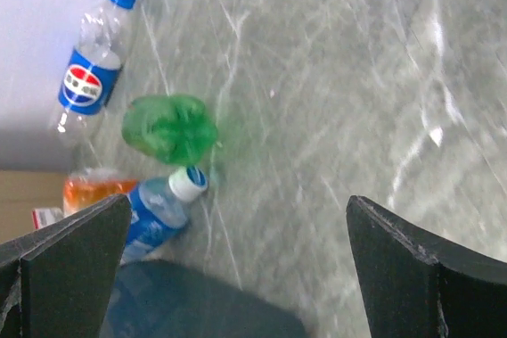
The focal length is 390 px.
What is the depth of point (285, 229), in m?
0.301
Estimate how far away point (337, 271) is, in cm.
26.6
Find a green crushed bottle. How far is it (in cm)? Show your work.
Position in the image: (169, 130)
Endpoints: (170, 95), (170, 164)
Apparent size = 164 - 95 = 69 px
True size: about 5.7 cm
Distance = focal length * true size / apparent size = 390 * 5.7 / 69 = 32.2 cm
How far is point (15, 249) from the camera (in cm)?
9.1
